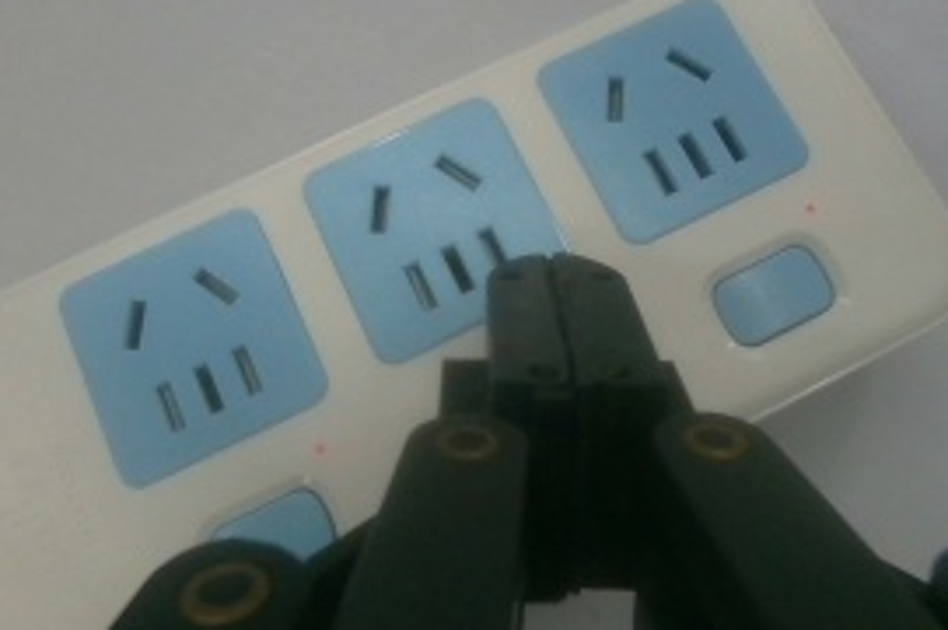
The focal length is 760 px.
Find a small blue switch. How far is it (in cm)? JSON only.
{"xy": [774, 295], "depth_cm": 11.6}
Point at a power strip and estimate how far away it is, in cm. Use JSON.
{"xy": [169, 397], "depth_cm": 11.5}
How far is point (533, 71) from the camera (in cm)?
12.6
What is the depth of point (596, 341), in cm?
8.1
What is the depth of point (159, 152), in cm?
15.6
